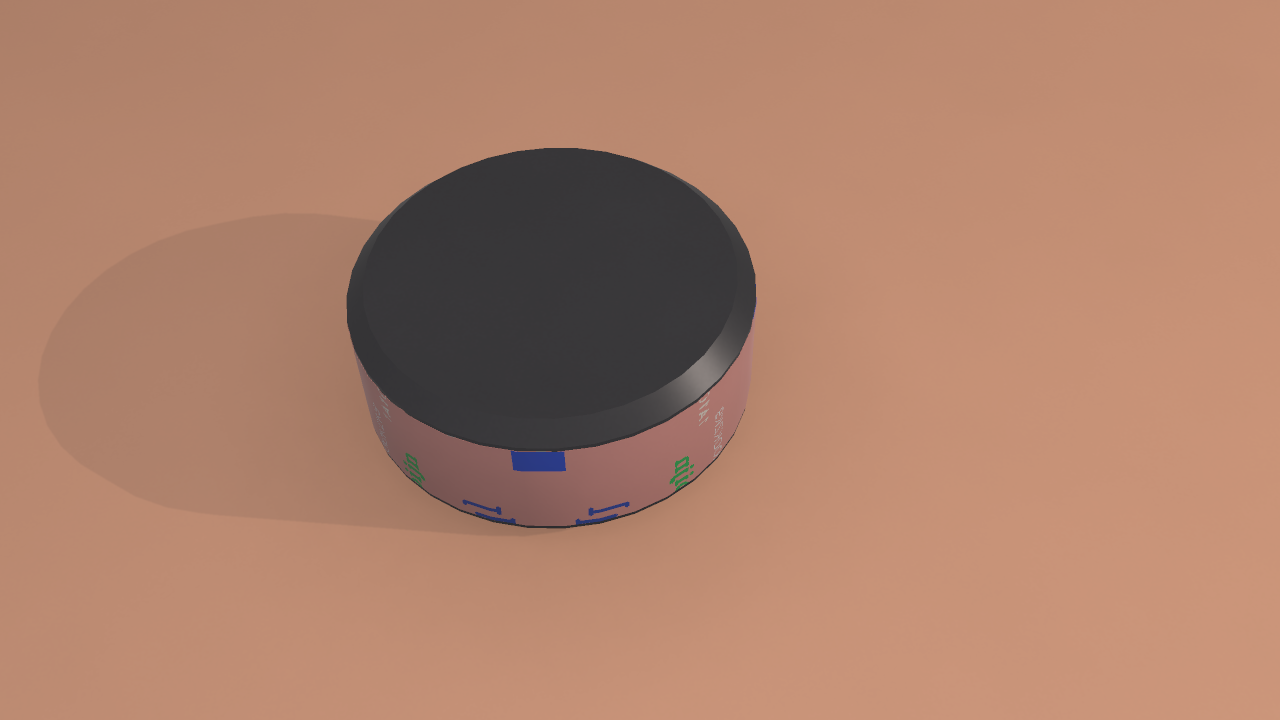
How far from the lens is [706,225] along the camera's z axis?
299mm

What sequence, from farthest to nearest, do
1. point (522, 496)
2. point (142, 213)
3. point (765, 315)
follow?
point (142, 213), point (765, 315), point (522, 496)

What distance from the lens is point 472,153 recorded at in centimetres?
36.7

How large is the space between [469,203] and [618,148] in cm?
7.4

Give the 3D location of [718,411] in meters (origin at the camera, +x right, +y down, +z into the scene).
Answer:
(0.016, 0.010, 0.284)

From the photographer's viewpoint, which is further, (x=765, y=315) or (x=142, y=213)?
(x=142, y=213)

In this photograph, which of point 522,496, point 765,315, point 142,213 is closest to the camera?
point 522,496

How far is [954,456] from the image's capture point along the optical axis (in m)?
0.302

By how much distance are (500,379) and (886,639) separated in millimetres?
90

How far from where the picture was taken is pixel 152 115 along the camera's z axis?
0.379m

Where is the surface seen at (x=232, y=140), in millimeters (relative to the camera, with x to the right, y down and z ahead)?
(-107, -58, 372)

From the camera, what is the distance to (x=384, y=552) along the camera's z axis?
0.945 ft

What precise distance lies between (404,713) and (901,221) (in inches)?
6.70

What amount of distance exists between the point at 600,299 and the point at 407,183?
9.6 centimetres

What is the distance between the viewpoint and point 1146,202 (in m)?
0.352

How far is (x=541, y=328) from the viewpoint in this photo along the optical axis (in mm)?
280

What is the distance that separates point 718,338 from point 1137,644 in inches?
3.94

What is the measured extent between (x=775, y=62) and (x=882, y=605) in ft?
0.564

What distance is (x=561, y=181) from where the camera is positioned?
308 mm

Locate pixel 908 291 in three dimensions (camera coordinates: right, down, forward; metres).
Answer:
(0.063, -0.016, 0.333)

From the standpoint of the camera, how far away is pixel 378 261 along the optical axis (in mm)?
293

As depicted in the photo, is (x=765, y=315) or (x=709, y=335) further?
(x=765, y=315)
